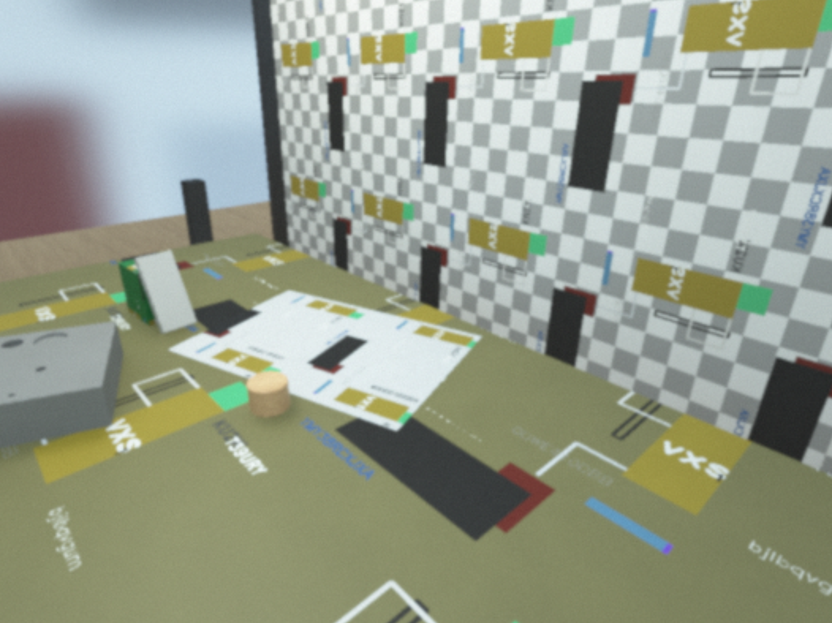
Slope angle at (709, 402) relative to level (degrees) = 90
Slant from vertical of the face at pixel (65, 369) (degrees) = 90
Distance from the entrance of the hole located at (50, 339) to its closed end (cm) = 0.4
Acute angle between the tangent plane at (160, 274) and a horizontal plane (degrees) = 65
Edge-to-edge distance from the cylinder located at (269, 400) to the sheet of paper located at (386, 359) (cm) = 0.8
